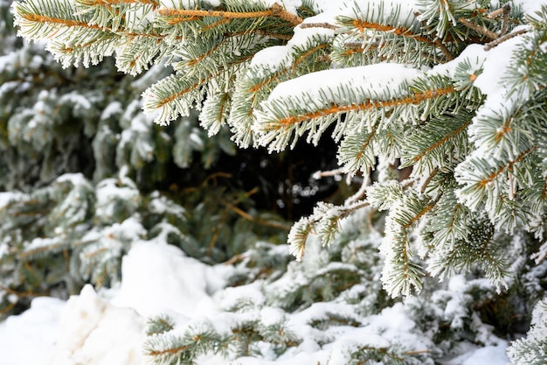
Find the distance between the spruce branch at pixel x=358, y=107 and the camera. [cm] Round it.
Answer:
82 cm
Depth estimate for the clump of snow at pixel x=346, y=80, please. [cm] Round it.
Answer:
83 cm
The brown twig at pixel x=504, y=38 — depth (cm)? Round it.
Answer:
81 cm
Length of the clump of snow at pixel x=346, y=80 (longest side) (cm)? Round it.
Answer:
17 cm
